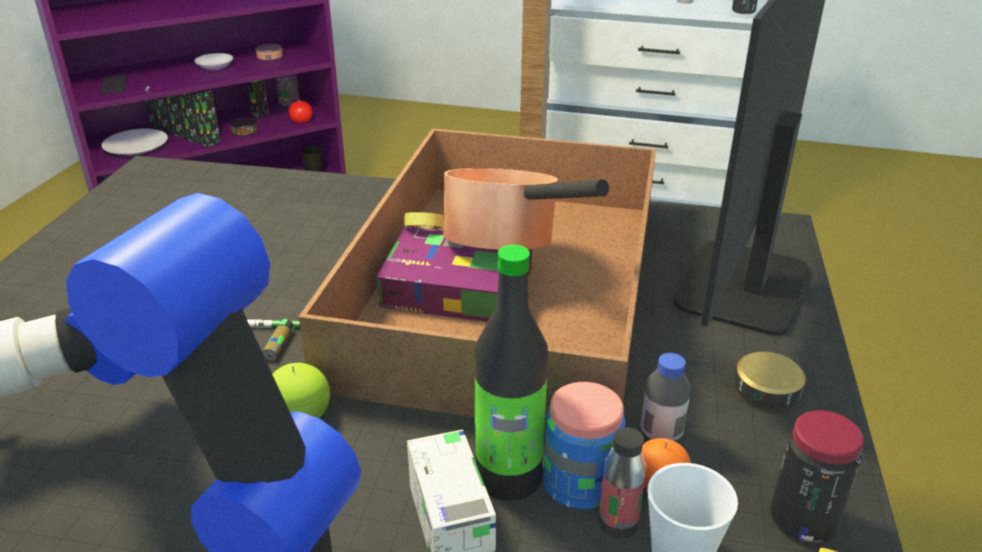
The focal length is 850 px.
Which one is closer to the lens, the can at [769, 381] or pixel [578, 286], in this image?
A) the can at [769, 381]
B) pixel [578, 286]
A) the can at [769, 381]
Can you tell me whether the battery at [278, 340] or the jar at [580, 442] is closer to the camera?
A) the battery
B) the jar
B) the jar
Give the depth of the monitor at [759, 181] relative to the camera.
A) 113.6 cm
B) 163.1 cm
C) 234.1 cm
A) 113.6 cm
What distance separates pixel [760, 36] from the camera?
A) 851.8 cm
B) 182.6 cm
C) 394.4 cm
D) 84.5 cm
D) 84.5 cm
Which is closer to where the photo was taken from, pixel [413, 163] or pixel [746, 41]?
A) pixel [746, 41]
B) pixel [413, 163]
B) pixel [413, 163]
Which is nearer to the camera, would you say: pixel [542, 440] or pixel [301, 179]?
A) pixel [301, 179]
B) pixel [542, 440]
B) pixel [542, 440]
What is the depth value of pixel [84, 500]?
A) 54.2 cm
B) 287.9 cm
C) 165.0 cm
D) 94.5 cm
D) 94.5 cm
